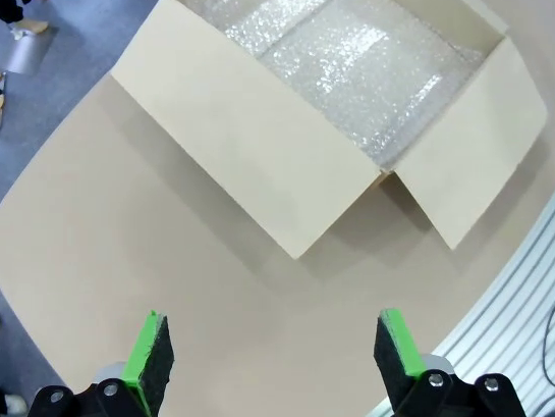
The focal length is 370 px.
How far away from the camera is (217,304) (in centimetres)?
44.1

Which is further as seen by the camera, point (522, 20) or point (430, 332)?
point (522, 20)

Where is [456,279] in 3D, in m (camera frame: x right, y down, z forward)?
(0.230, 0.089, 0.428)

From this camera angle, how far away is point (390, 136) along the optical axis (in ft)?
1.457

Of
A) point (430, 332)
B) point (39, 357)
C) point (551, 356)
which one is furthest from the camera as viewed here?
point (39, 357)

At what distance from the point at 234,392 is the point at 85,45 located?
1.748m

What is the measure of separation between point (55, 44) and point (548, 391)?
2306mm

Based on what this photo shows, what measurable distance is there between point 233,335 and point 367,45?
42.2cm

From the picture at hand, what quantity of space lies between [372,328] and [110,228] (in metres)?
0.362

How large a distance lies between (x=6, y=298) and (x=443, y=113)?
0.645 meters

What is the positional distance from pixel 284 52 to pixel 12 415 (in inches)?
77.50

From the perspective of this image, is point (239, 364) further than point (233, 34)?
No

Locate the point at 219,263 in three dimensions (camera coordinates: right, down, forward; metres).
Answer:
(-0.071, 0.068, 0.447)

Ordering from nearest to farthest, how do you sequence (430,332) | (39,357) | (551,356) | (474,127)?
(474,127)
(430,332)
(551,356)
(39,357)

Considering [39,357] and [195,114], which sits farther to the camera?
[39,357]

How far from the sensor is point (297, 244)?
378 mm

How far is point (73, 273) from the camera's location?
454 millimetres

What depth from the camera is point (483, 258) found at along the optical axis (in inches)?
16.90

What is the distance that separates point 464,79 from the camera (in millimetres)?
438

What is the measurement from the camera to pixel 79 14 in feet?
5.101

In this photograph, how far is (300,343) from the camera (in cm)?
43.0

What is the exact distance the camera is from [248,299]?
1.443 ft

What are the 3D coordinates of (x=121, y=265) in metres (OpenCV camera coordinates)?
(-0.205, 0.075, 0.452)
